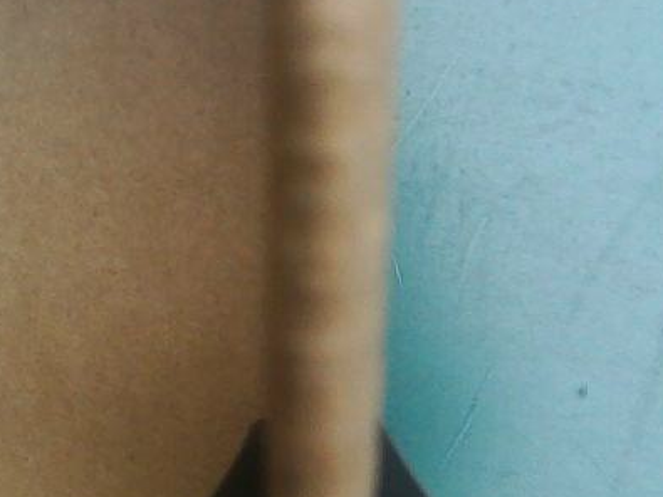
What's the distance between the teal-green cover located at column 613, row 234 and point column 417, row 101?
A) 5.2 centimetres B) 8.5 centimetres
B

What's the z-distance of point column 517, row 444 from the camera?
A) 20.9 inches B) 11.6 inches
B

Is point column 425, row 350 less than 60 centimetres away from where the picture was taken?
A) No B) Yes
B

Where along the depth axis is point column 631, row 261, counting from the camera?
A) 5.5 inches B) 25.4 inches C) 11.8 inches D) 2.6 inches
C

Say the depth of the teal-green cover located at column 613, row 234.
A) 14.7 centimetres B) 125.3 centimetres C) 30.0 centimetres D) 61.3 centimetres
C

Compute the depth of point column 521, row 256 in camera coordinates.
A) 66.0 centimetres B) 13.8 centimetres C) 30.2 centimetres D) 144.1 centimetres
C

